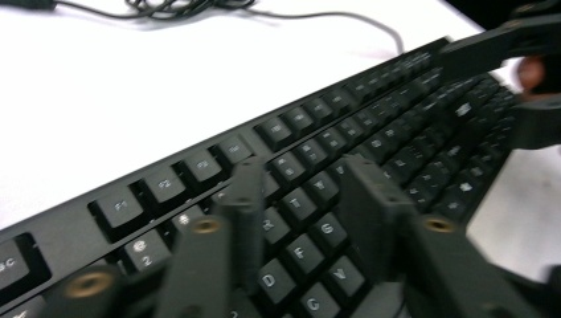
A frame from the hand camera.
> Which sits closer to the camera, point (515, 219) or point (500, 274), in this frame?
Point (500, 274)
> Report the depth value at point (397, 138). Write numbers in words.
One hundred ninety-four millimetres
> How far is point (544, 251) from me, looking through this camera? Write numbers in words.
Two hundred ten millimetres
